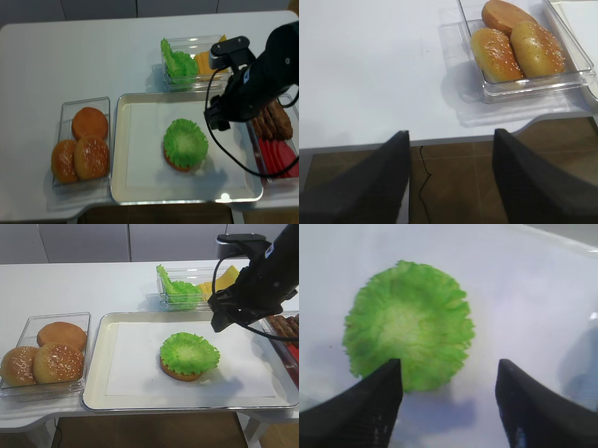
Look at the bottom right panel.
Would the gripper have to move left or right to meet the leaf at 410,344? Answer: left
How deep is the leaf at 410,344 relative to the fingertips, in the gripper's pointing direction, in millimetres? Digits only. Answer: 77
